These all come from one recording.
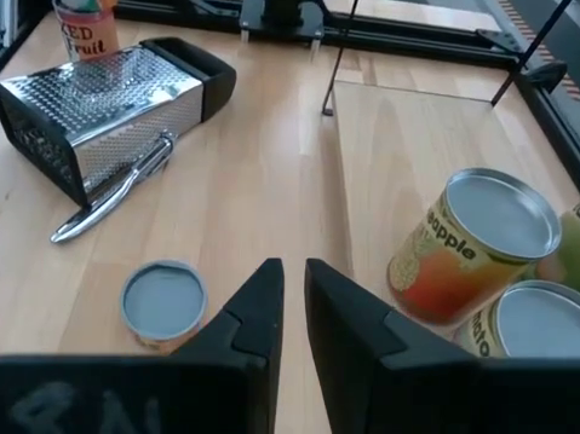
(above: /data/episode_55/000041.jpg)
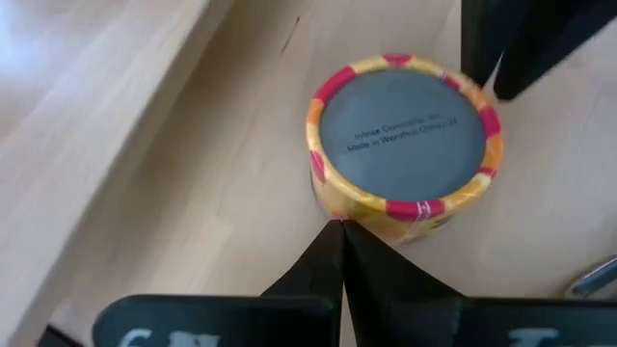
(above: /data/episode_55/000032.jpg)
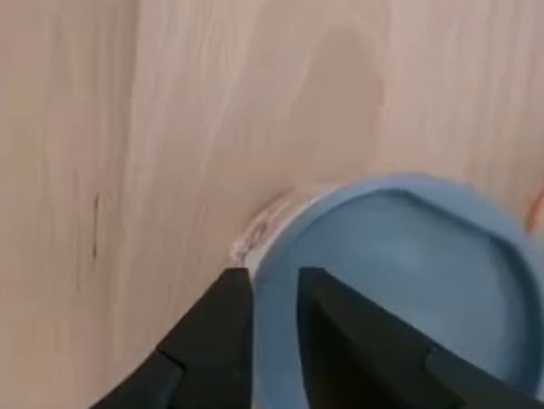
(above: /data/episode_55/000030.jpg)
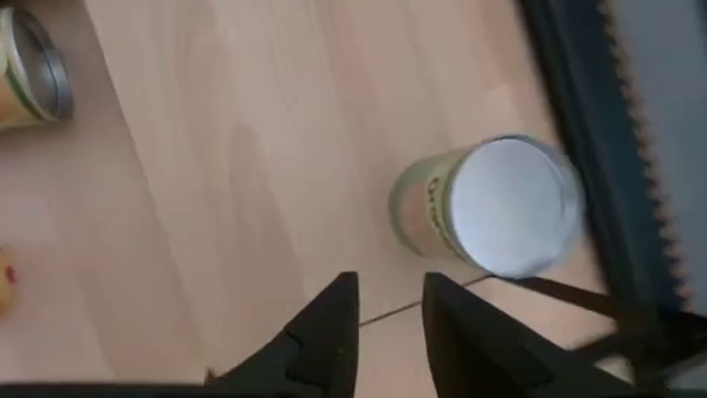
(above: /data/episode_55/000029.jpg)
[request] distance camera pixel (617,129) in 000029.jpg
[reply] 14.9 inches.
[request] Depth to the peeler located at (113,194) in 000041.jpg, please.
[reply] 14.4 inches.
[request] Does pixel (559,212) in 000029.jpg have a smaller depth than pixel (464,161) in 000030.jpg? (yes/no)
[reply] No.
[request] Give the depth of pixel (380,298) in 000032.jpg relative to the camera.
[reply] 2.5 inches.
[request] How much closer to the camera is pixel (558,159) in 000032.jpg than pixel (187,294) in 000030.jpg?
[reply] 1.6 inches.
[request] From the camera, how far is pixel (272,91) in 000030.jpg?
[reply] 7.0 inches.
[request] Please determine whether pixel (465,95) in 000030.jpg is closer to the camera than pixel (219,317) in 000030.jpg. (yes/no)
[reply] No.
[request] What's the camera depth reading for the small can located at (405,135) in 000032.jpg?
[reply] 3.9 inches.
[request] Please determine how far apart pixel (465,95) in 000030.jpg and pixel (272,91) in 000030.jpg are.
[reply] 2.3 inches.
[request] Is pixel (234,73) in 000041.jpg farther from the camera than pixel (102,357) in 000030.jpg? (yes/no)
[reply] Yes.
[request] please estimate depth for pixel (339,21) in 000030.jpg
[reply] 7.1 inches.
